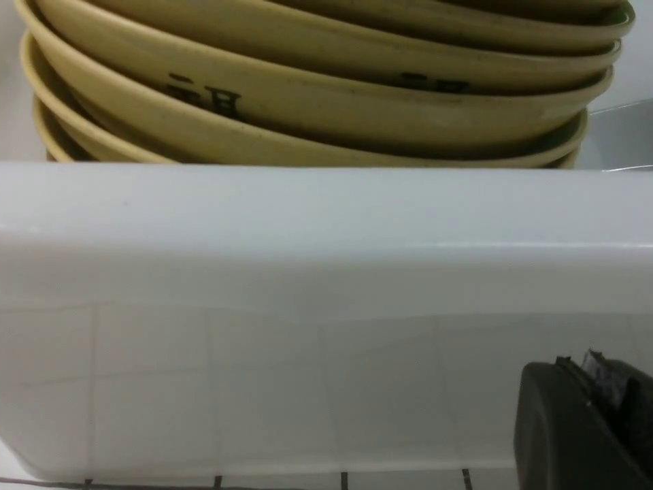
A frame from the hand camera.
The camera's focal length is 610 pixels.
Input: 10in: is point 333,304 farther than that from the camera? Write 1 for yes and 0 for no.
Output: 0
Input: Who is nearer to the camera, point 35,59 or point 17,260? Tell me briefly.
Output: Depth-wise, of point 35,59 and point 17,260, the nearer is point 17,260.
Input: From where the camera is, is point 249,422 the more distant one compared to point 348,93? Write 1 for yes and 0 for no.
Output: 1
